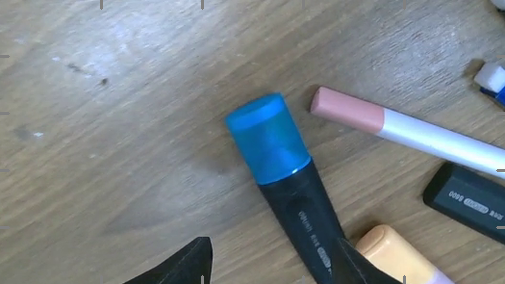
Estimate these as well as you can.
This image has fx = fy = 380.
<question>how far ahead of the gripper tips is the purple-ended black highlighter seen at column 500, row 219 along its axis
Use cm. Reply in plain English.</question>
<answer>The approach depth from the fingertips to the purple-ended black highlighter seen at column 500, row 219 is about 3.0 cm.</answer>
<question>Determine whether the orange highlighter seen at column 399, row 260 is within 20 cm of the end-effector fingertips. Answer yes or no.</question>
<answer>Yes.</answer>
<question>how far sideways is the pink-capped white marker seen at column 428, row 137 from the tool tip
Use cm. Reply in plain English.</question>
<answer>Measured left/right from the fingertips, the pink-capped white marker seen at column 428, row 137 sits 7.0 cm right.</answer>
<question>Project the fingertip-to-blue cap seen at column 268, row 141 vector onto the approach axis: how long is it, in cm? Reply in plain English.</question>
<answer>Moving straight along its axis, the tool tip reaches the level of the blue cap seen at column 268, row 141 after 3.7 cm.</answer>
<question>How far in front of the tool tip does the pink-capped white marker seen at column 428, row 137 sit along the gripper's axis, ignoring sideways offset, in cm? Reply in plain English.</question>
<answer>Measured along the approach axis, the fingertips are short of the pink-capped white marker seen at column 428, row 137 by 4.8 cm.</answer>
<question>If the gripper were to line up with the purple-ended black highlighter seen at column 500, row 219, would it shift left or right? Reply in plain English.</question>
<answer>Compared with the jaws, the purple-ended black highlighter seen at column 500, row 219 is off to the right.</answer>
